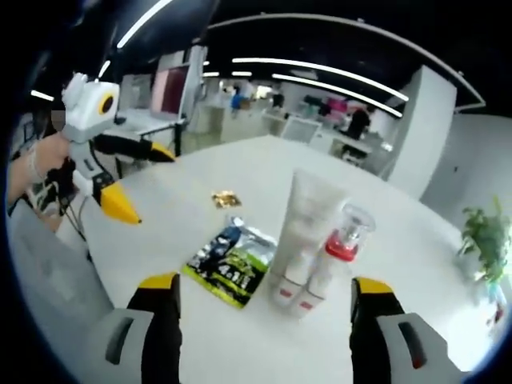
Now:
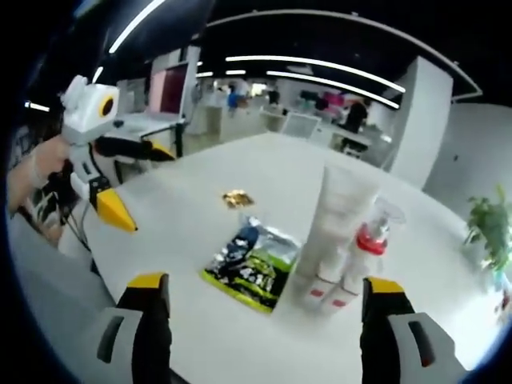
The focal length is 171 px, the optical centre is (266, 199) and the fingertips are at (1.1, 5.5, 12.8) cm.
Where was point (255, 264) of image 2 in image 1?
[234, 262]
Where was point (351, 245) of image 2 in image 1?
[320, 249]
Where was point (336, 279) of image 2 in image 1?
[302, 282]
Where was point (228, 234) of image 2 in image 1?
[212, 233]
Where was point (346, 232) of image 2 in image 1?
[314, 236]
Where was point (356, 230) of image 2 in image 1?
[327, 235]
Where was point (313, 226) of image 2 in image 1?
[283, 229]
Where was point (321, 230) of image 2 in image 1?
[290, 233]
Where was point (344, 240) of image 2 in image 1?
[312, 244]
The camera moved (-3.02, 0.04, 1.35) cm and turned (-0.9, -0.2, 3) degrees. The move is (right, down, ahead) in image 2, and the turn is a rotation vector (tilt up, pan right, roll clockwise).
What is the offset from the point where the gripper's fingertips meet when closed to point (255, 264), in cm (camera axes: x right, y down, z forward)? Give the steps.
Same point in image 1: (234, 262)
Lens distortion: too large to triangulate
Depth ≈ 25.8 cm
Right of the camera ≈ -1.6 cm
Down from the camera ≈ 10.4 cm
From the fingertips = (right, down, depth) - fingertips = (-1.6, 10.4, 25.8) - (1.1, 5.5, 12.8) = (-2.7, 4.9, 13.0) cm
Between the fingers? no
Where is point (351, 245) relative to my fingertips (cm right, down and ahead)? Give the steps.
Same point in image 1: (320, 249)
Lens distortion: too large to triangulate
Depth ≈ 15.9 cm
Right of the camera ≈ 9.0 cm
Down from the camera ≈ 4.8 cm
From the fingertips = (right, down, depth) - fingertips = (9.0, 4.8, 15.9) - (1.1, 5.5, 12.8) = (7.9, -0.7, 3.1) cm
Between the fingers? no
